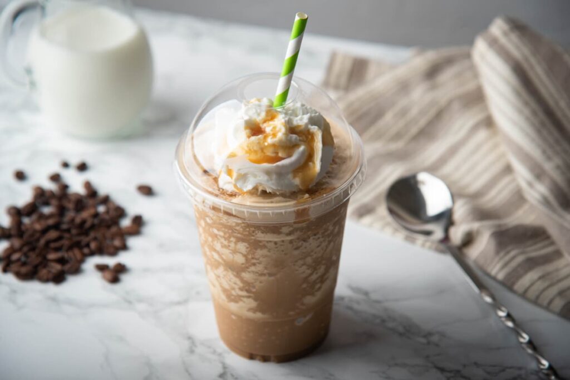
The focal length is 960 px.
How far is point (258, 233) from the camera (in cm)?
48.7
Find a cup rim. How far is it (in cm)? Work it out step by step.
Location: (268, 207)
Endpoints: (175, 169), (362, 180)
Apparent span = √((362 - 175)² + (180 - 169)²) = 187 px
Real span ≈ 9.5 cm
Distance from the camera = focal length × real span / apparent span = 960 × 9.5 / 187 = 48.8 cm
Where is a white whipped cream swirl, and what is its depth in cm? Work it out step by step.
Location: (269, 147)
Endpoints: (196, 151), (333, 148)
Apparent span = √((333 - 196)² + (151 - 148)²) = 137 px
Real span ≈ 6.9 cm
Distance from the camera = focal length × real span / apparent span = 960 × 6.9 / 137 = 48.4 cm
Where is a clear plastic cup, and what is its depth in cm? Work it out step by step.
Location: (272, 237)
Endpoints: (270, 360), (272, 75)
Apparent span = √((272 - 270)² + (360 - 75)²) = 285 px
Real span ≈ 15.2 cm
Distance from the camera = focal length × real span / apparent span = 960 × 15.2 / 285 = 51.2 cm
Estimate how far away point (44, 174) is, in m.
0.683
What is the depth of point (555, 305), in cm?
57.5
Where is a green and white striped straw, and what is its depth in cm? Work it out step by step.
Location: (290, 60)
Endpoints: (278, 106), (303, 13)
Apparent span = √((303 - 278)² + (106 - 13)²) = 96 px
Real span ≈ 4.9 cm
Distance from the camera = focal length × real span / apparent span = 960 × 4.9 / 96 = 49.0 cm
